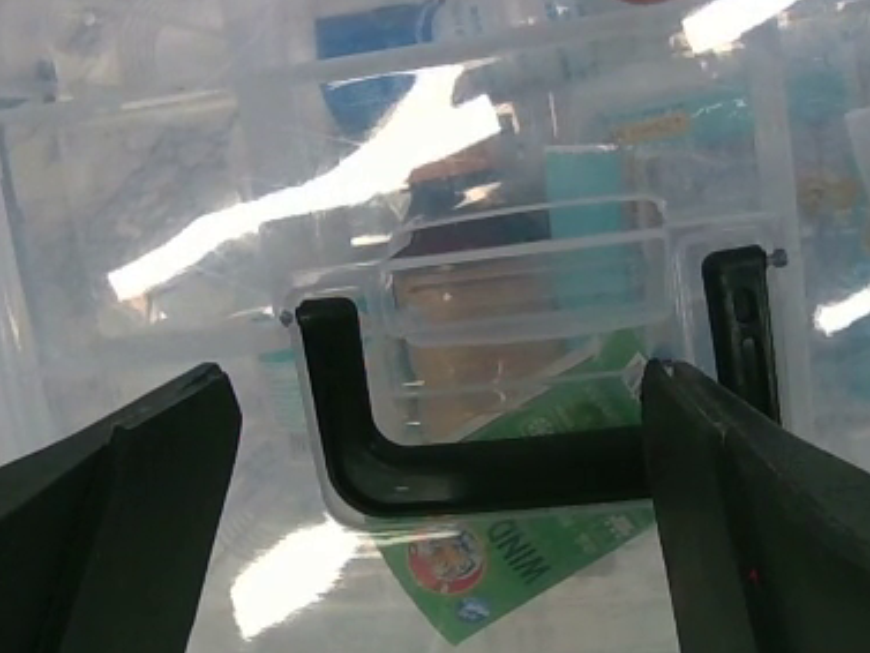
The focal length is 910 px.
Prompt: Quick sanity check: is the lid closer than 0.09 m to the end effector tips?
Response: no

Prompt: how far is the hand from the black handle at (384, 476) at the finger tips
I need it in m. Tell me briefly.
Response: Around 0.022 m to the black handle at (384, 476).

